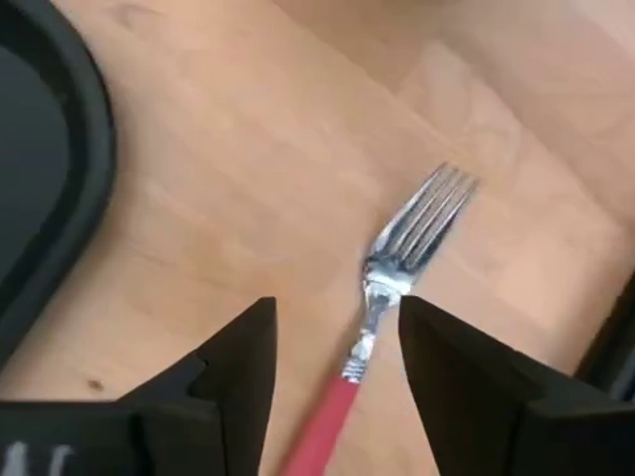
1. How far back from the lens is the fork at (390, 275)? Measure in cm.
18.6 cm.
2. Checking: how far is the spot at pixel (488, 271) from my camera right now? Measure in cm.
19.7 cm.
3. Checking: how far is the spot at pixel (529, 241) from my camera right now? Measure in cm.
20.1 cm.
